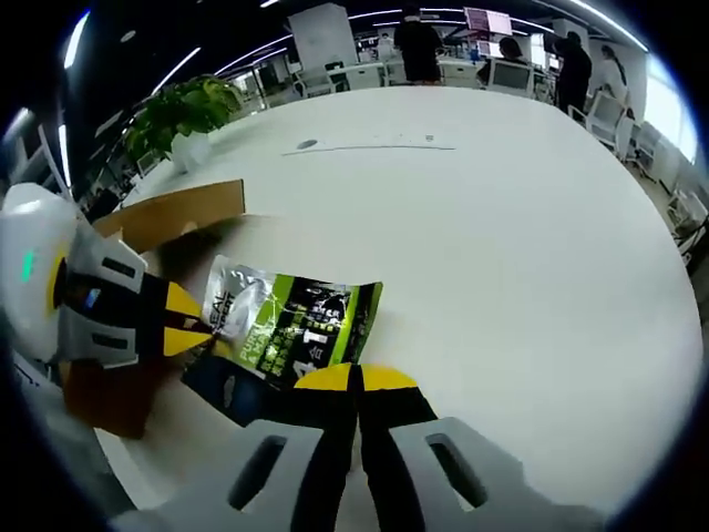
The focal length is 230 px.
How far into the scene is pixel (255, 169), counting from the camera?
I'd estimate 365 millimetres.

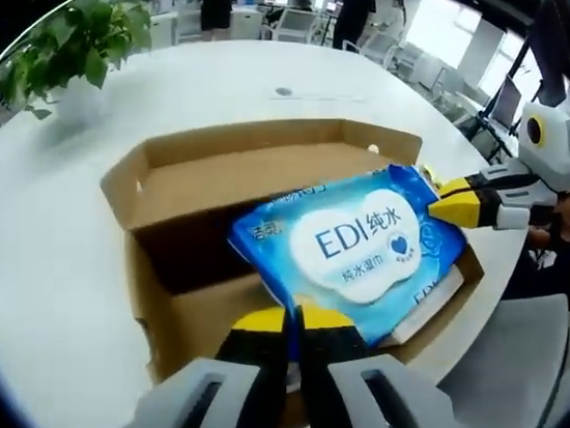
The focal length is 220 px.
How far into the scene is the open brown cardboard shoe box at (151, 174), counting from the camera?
I'd estimate 220 millimetres.

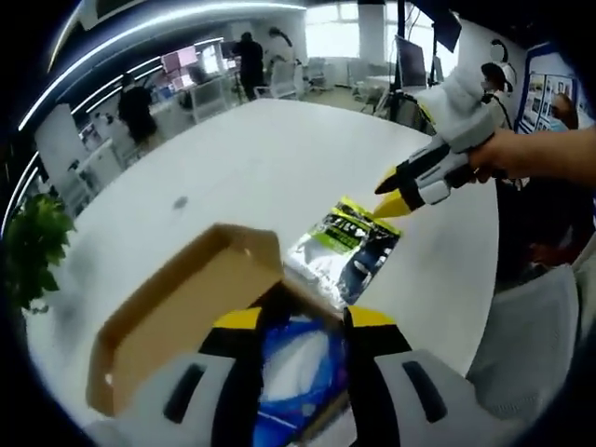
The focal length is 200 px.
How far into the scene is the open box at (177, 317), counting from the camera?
I'd estimate 196 millimetres.

